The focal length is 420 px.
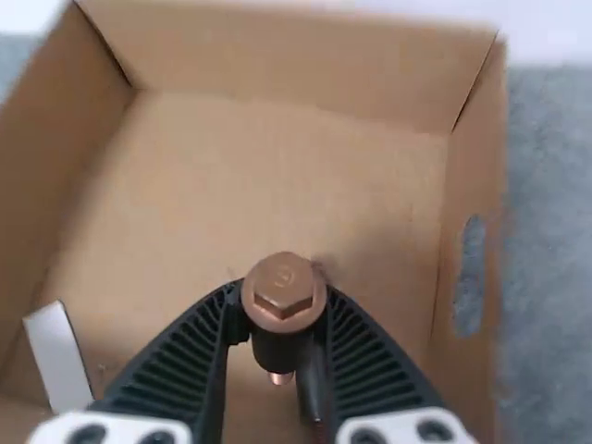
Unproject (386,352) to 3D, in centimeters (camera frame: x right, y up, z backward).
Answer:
(1.9, -3.0, -9.7)

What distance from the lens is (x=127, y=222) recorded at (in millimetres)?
215

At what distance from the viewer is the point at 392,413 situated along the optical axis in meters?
0.08

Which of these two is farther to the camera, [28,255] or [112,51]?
[112,51]

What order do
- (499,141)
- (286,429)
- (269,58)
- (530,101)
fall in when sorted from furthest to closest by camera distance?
(530,101)
(269,58)
(286,429)
(499,141)

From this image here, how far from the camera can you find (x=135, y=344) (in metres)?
0.19

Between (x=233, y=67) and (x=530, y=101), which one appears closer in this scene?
(x=233, y=67)

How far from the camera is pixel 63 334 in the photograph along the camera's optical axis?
0.631 feet

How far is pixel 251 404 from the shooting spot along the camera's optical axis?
179 millimetres

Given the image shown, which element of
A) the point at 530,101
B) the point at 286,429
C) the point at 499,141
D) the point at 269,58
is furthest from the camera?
the point at 530,101

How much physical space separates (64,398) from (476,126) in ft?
0.71

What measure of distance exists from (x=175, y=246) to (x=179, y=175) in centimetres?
4.1

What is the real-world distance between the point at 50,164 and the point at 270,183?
0.10 m

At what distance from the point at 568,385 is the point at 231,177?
18.3 centimetres

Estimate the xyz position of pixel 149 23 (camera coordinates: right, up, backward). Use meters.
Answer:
(-0.073, 0.093, -0.197)

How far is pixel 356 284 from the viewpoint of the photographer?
19.8cm

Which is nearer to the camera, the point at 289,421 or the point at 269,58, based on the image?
the point at 289,421

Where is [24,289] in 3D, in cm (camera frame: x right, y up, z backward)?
(-12.9, -3.1, -19.2)

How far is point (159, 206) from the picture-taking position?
21.9 cm

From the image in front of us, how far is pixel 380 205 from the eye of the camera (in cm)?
21.4

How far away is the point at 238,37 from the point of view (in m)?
0.20

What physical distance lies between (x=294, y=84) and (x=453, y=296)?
129 millimetres

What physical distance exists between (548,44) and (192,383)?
0.840ft
